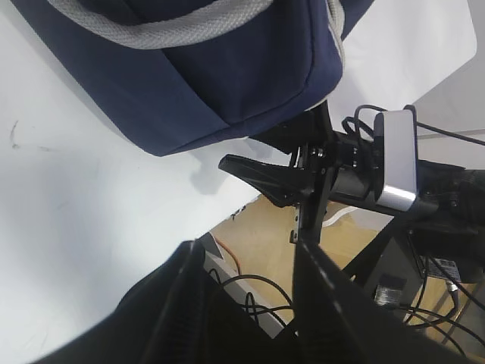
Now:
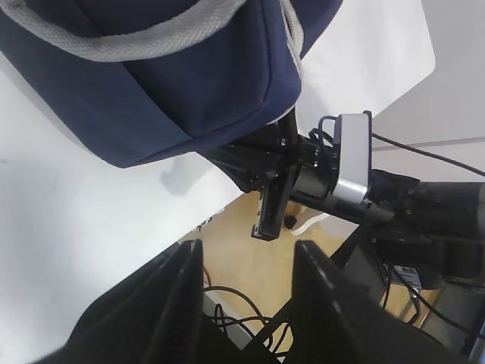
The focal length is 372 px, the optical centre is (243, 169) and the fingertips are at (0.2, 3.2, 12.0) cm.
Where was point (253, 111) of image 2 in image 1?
[294, 96]
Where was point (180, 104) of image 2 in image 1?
[218, 91]
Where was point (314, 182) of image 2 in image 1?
[354, 182]
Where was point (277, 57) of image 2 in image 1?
[320, 39]
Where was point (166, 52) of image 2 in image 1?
[206, 37]
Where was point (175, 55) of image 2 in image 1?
[215, 40]
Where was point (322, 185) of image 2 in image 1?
[362, 185]
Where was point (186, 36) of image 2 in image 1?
[227, 20]
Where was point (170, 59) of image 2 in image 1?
[210, 46]
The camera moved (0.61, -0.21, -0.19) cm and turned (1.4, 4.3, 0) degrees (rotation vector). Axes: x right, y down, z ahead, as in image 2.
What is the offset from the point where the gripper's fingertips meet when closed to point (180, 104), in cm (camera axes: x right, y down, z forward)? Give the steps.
In image 1: (218, 91)
Lens distortion: small
Without the rotation = (218, 91) rotated by (-1.4, -4.3, 0) degrees = (190, 100)
Parallax in x = 190 - 180 = 10 px
Pixels from centre = 190 - 243 = -53 px
Depth = (focal length * move right - pixels from centre * move ahead) / parallax = (372 * 0.61 - (-53) * (-0.19)) / 10 = (226.92 - 10.07) / 10 = 216.85 / 10 = 21.7 cm
Right of the camera = (x - centre x) * depth / focal length = (180 - 243) * 21.7 / 372 = -3.7 cm
Down from the camera = (y - centre y) * depth / focal length = (104 - 169) * 21.7 / 372 = -3.8 cm
Offset = (right, down, depth) - fingertips = (-3.7, -3.8, 21.7) - (0.2, 3.2, 12.0) = (-3.9, -7.0, 9.7) cm
Between the fingers? no
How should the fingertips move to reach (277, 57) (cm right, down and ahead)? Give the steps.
In image 1: (320, 39)
Lens distortion: small
Without the rotation = (320, 39) rotated by (-1.4, -4.3, 0) degrees = (291, 51)
Parallax in x = 291 - 277 = 14 px
Pixels from centre = 291 - 243 = 48 px
Depth = (focal length * move right - pixels from centre * move ahead) / parallax = (372 * 0.61 - 48 * (-0.19)) / 14 = (226.92 - (-9.12)) / 14 = 236.04 / 14 = 16.9 cm
Right of the camera = (x - centre x) * depth / focal length = (277 - 243) * 16.9 / 372 = 1.5 cm
Down from the camera = (y - centre y) * depth / focal length = (57 - 169) * 16.9 / 372 = -5.1 cm
Offset = (right, down, depth) - fingertips = (1.5, -5.1, 16.9) - (0.2, 3.2, 12.0) = (1.3, -8.3, 4.9) cm
Between the fingers? no
